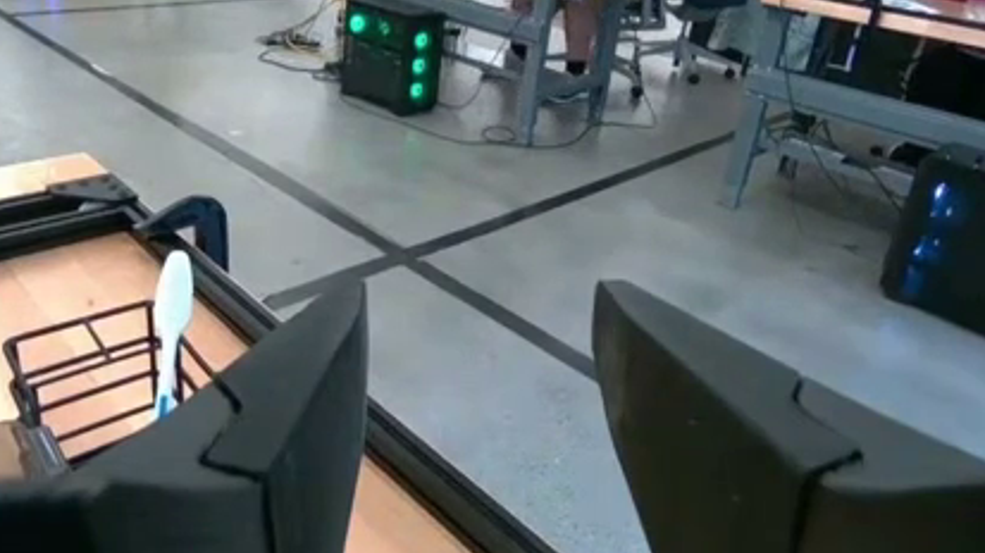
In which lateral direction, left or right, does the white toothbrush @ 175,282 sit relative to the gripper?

Left

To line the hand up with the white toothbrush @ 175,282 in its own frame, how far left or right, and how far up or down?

Left 4.1 inches; down 3.3 inches

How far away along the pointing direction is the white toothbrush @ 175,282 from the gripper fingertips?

6.6 inches

